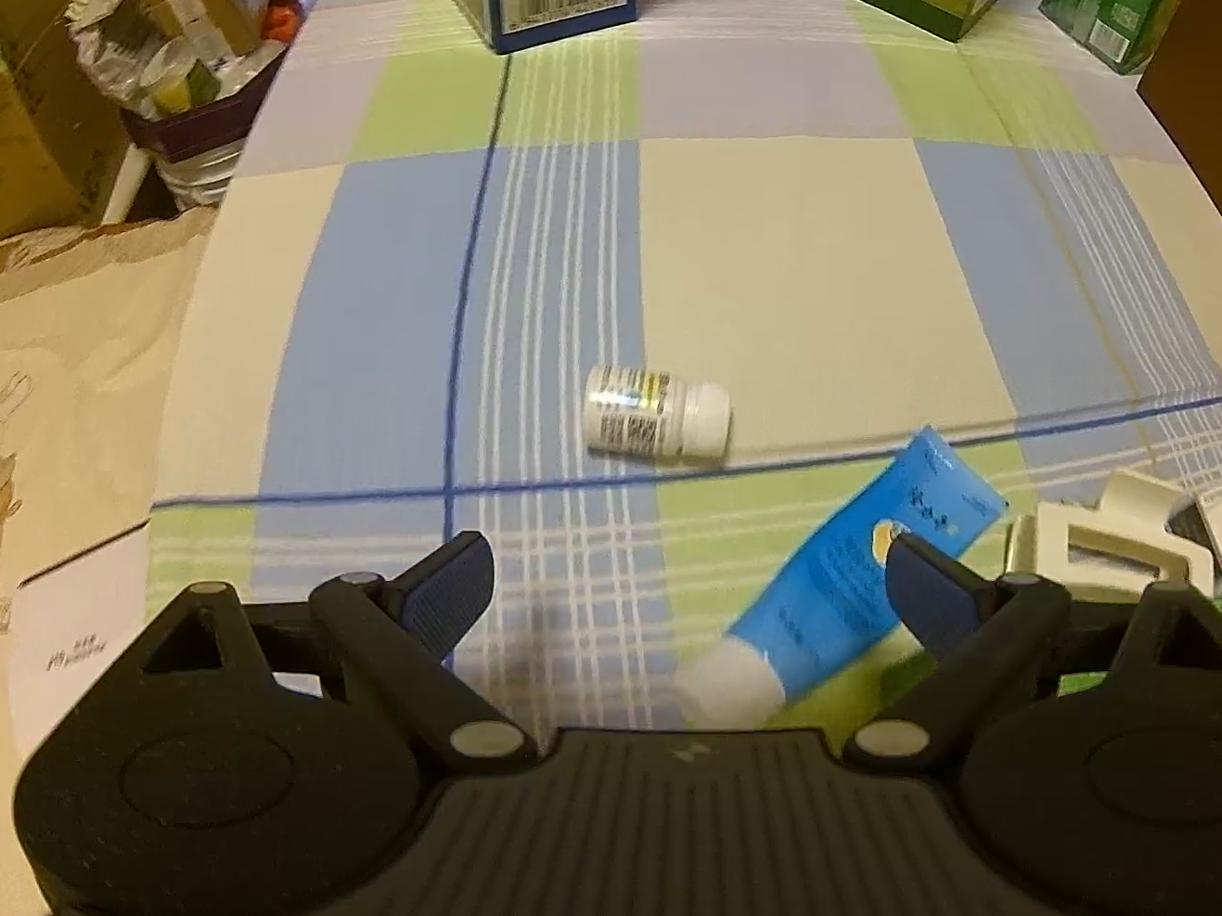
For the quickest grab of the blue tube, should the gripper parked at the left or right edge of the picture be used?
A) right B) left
A
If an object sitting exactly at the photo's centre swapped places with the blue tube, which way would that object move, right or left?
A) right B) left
A
